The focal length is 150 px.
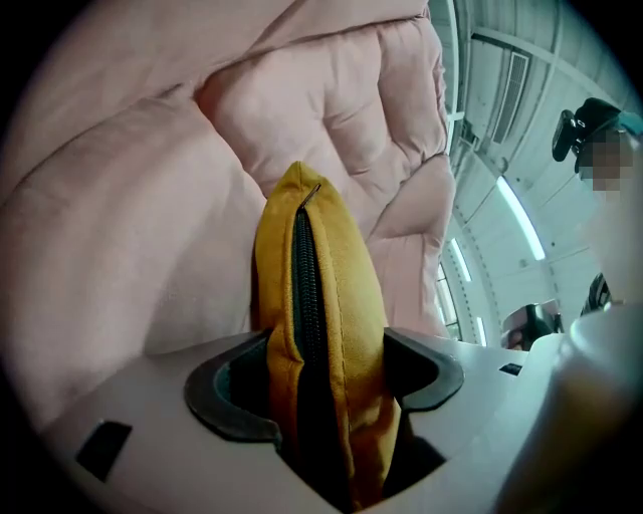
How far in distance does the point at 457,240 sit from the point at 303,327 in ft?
16.956

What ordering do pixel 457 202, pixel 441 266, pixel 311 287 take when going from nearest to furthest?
pixel 311 287 < pixel 457 202 < pixel 441 266

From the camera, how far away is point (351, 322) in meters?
0.085

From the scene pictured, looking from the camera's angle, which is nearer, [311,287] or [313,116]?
[311,287]

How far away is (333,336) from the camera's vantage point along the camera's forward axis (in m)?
0.080

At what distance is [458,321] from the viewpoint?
422.6cm

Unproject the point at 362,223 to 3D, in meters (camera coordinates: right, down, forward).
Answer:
(0.077, -0.073, 0.322)

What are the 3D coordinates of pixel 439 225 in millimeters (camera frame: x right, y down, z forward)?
(322, -90, 373)

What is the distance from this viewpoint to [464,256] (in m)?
3.362

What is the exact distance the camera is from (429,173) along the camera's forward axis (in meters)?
0.370

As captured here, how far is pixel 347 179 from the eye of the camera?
0.269m

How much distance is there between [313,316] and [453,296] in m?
6.542

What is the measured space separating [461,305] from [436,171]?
20.542 ft

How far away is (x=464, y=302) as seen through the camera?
420.9 centimetres

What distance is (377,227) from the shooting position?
0.357m

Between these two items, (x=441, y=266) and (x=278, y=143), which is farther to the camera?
(x=441, y=266)

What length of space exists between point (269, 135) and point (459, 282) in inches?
260.17
